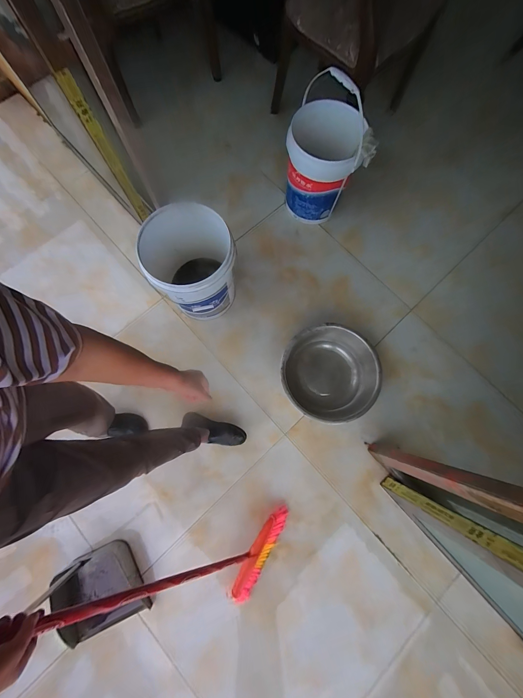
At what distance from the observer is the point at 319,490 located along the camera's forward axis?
39.68 inches

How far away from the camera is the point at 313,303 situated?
121.6 centimetres

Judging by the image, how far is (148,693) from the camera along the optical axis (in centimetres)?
117.7

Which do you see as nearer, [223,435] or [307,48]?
[223,435]

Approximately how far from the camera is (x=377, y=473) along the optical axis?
1.041 meters

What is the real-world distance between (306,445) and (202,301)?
0.728 m

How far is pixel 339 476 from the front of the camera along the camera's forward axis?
110.0 cm

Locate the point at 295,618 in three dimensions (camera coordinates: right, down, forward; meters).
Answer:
(0.130, 1.018, 1.011)

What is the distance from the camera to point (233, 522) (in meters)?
1.005

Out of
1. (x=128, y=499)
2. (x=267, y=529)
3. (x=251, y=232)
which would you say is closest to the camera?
(x=267, y=529)

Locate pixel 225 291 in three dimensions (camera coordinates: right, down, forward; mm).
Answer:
(-133, -216, 993)

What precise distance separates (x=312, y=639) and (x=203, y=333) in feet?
3.986

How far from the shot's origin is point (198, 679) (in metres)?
0.954

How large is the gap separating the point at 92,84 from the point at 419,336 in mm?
1389

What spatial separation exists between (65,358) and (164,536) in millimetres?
984

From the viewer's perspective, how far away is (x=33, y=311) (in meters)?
0.269

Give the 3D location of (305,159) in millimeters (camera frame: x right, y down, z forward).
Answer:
(168, -714, 1006)

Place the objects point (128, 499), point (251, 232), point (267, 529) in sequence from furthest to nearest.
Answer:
point (251, 232), point (128, 499), point (267, 529)

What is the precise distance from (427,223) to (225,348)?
3.989ft

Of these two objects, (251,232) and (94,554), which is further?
(251,232)

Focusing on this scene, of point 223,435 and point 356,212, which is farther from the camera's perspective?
point 356,212

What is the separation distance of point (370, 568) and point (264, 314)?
1.095 meters

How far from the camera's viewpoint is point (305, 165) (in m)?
1.019
